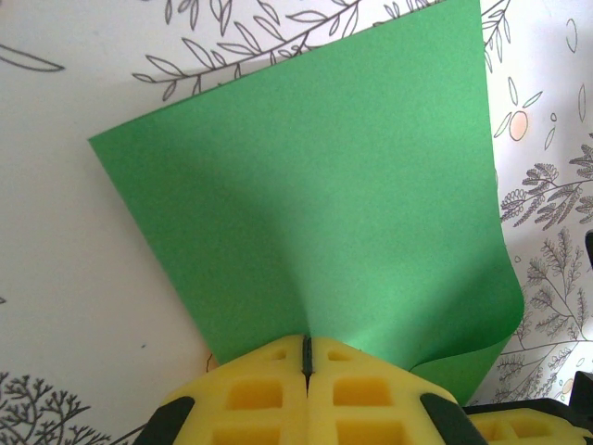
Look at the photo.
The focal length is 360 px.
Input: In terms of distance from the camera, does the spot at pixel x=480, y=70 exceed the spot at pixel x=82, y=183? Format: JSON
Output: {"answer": true}
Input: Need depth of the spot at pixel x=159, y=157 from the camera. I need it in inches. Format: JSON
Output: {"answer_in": 2.6}
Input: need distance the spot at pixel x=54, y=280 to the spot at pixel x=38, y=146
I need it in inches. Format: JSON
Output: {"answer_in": 0.9}
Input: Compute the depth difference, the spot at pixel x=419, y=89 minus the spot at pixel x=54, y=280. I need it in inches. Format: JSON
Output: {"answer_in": 1.0}
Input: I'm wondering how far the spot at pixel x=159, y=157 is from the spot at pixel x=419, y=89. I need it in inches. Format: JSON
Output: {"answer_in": 2.5}
